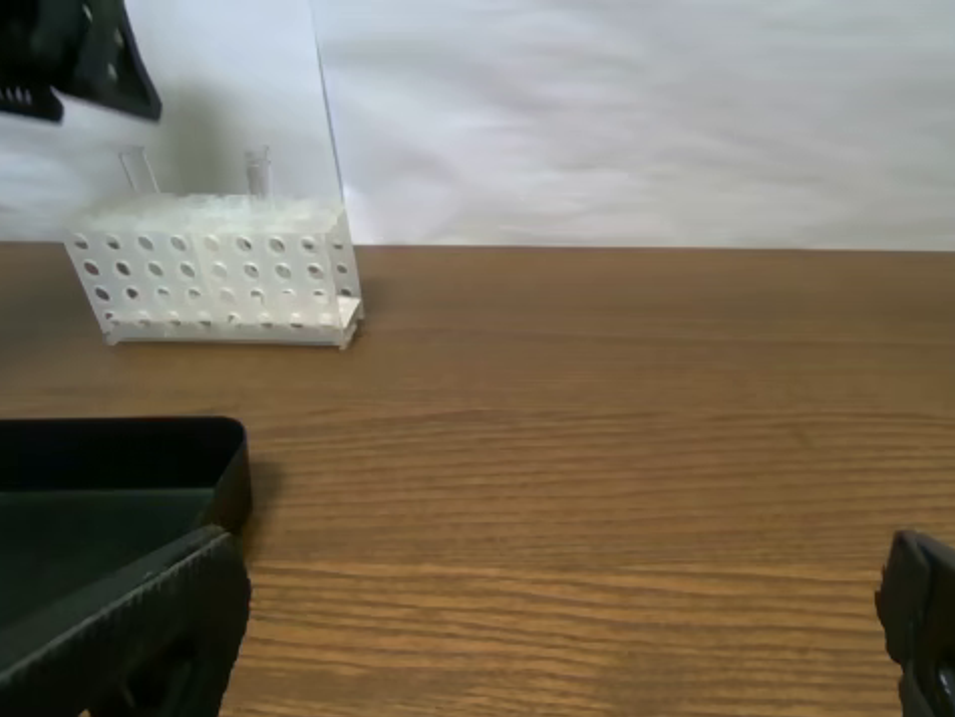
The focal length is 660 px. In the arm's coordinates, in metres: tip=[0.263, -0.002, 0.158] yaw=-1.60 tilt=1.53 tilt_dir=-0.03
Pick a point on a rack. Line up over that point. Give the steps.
Rack: at (223, 272)
Spot straight below the gripper: below the image
Gap right in the image: about -0.236 m
Gap up in the image: about 0.341 m
Image right, in the arm's axes = (cos(yaw), sin(yaw)) = (cos(-1.60), sin(-1.60)) = (-0.029, -1.000)
Image up, in the arm's axes = (-sin(yaw), cos(yaw)) = (1.000, -0.029)
Move = gap right * image right + gap up * image up = -0.236 * (-0.029, -1.000) + 0.341 * (1.000, -0.029) = (0.348, 0.226) m
Goal = tip + move = (0.263, -0.002) + (0.348, 0.226) = (0.611, 0.224) m
Distance to move = sqrt(0.348^2 + 0.226^2) = 0.415 m
Lined up already (within 0.02 m)? 0.415 >= 0.02, so no
